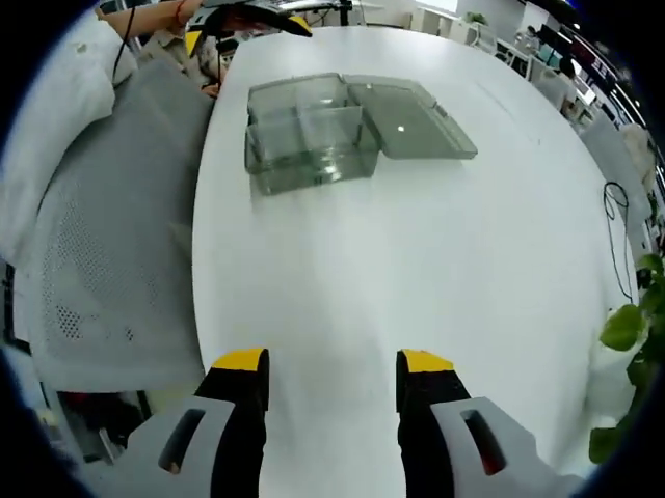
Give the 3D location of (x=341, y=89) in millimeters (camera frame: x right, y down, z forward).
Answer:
(9, -181, 193)

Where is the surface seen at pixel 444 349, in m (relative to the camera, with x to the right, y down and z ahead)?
(0.089, 0.076, 0.150)

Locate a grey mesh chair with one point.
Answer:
[95,260]

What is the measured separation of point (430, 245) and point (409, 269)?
3.1 cm

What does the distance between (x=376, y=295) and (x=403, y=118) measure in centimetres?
19.5

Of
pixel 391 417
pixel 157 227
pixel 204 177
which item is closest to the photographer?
pixel 391 417

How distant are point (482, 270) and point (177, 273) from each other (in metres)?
0.29

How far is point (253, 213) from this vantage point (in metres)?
0.19

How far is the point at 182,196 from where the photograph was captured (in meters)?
0.21

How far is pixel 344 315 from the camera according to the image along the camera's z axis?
161mm

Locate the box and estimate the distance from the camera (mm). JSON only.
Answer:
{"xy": [310, 129], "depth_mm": 187}

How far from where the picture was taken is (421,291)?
0.546 feet

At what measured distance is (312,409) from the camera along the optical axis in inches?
5.39

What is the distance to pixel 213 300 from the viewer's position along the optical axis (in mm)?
165

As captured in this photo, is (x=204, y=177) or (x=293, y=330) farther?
(x=204, y=177)

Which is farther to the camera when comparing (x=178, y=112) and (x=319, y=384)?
(x=178, y=112)

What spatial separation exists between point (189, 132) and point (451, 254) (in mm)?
367

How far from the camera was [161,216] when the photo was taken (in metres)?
0.18

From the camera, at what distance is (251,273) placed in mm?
173
